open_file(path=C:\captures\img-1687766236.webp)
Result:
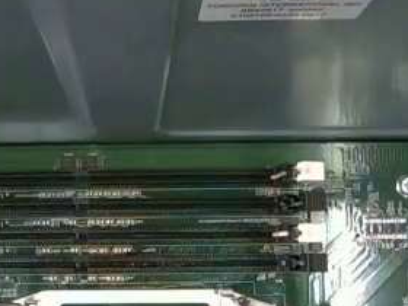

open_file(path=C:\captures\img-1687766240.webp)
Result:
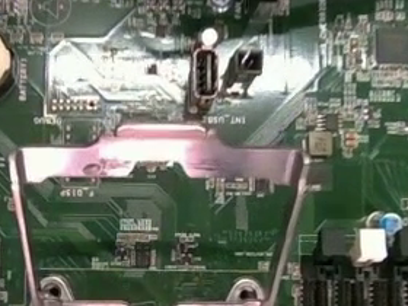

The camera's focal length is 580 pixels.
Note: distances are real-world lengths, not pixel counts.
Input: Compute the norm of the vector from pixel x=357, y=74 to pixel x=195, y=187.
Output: Roughly 0.059 m in a straight line.
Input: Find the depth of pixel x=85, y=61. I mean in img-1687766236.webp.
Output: It's about 0.135 m away.
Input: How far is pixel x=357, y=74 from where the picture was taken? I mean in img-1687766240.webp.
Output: About 0.183 m.
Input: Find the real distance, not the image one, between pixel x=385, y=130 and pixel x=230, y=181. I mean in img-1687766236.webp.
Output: 0.057 m
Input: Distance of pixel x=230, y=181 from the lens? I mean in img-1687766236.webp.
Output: Looks like 0.211 m.
